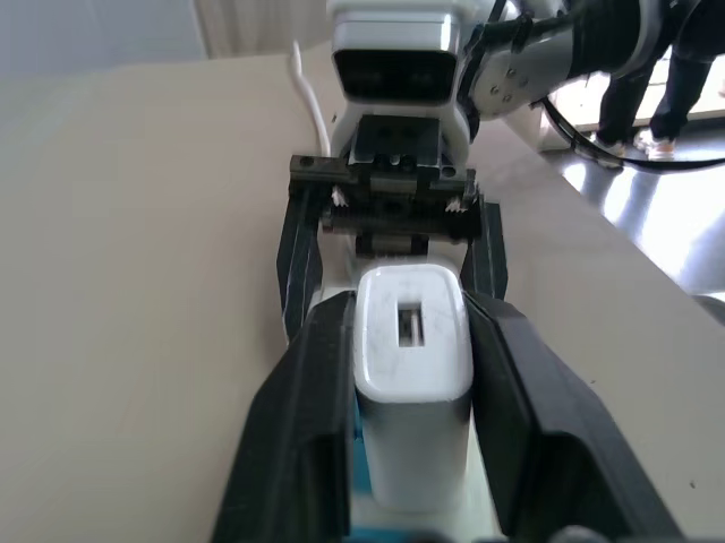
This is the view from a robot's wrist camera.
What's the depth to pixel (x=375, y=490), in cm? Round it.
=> around 11 cm
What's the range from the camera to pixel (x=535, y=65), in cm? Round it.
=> around 24 cm
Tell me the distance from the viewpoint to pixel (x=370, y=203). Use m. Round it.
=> around 0.19 m
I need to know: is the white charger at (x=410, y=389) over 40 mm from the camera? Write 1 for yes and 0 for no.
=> 1
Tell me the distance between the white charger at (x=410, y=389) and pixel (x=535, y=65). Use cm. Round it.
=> around 23 cm
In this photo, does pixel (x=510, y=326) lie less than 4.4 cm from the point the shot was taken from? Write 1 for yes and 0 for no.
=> 0
